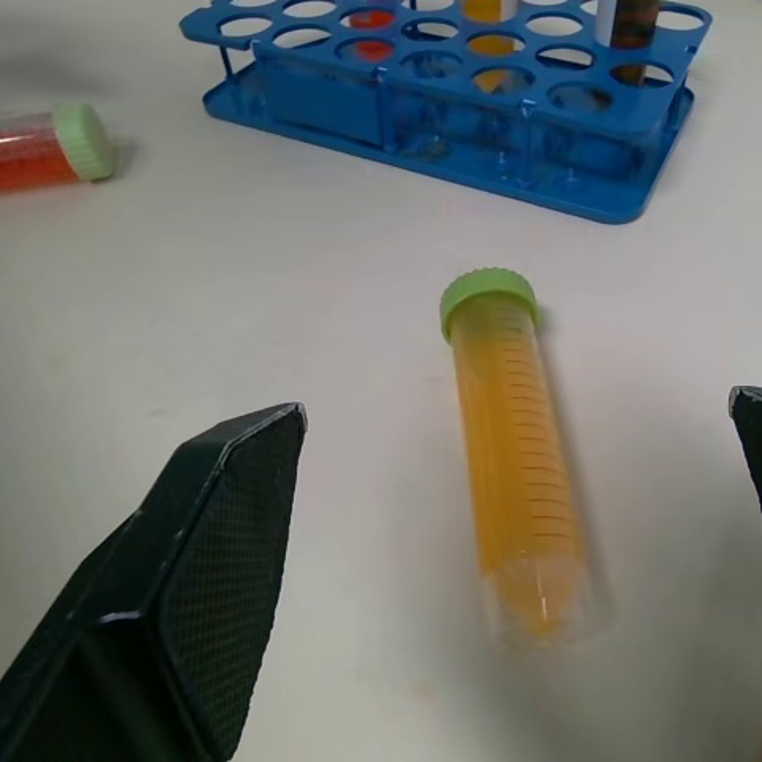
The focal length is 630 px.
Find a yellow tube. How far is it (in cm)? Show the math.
Position in the image: (516, 450)
Endpoints: (485, 268), (547, 641)
Span in pixels = sqrt((547 - 485)^2 + (641 - 268)^2) = 378 px
True span: about 11.5 cm
Distance = focal length * true span / span in pixels = 630 * 11.5 / 378 = 19.2 cm
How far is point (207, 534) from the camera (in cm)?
6.5
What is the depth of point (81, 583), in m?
0.059
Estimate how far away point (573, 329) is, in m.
0.233
